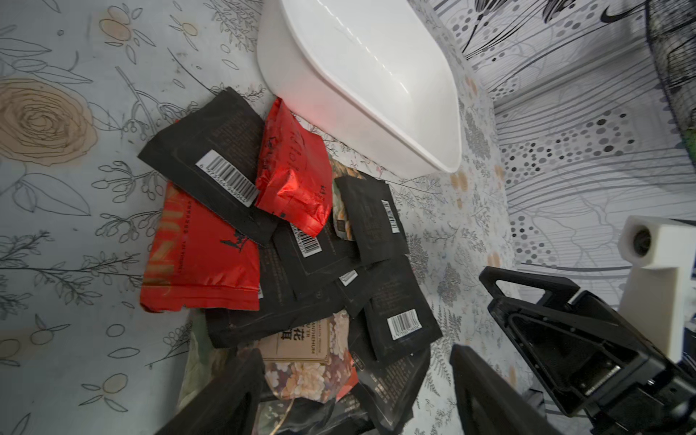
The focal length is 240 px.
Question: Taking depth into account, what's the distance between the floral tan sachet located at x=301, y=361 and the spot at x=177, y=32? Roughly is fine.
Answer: Around 216 mm.

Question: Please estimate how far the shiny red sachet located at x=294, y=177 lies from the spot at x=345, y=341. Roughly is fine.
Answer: I get 114 mm.

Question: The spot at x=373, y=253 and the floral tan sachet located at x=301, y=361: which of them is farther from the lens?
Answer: The spot at x=373, y=253 is further away.

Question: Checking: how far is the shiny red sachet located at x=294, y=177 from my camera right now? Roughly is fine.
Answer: Its depth is about 160 mm.

